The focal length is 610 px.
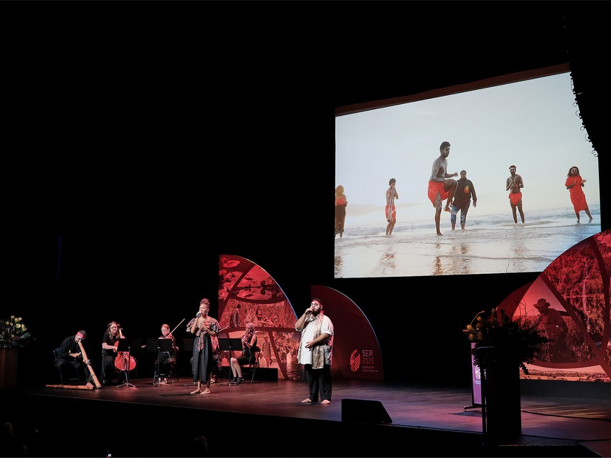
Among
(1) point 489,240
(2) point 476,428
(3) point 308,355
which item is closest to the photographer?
(2) point 476,428

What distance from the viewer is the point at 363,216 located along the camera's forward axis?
11.8m

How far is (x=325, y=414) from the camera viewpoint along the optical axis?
686 cm

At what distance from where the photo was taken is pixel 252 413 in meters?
7.04

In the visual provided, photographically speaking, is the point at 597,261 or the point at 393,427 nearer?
the point at 393,427

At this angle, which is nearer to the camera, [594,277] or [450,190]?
[594,277]

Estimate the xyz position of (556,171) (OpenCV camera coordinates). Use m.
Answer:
(3.99, -0.92, 9.64)

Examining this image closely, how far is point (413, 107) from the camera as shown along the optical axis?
37.8 feet

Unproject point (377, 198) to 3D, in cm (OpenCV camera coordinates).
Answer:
(139, -58, 1168)

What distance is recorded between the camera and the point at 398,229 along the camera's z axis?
447 inches

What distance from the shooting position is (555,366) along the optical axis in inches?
360

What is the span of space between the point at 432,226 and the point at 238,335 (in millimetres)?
4588

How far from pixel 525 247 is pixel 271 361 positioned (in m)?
5.38

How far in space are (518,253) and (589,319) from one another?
1570 millimetres

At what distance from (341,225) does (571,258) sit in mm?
4512

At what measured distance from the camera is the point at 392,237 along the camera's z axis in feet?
37.4

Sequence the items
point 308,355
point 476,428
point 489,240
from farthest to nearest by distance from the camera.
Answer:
point 489,240 > point 308,355 > point 476,428

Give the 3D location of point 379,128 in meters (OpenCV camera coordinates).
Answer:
(1.45, -1.96, 11.85)

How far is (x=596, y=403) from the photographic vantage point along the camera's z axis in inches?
323

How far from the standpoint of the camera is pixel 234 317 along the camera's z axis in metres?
12.7

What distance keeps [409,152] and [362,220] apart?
5.16ft

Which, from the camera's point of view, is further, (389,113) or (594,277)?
(389,113)

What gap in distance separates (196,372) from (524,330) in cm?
527
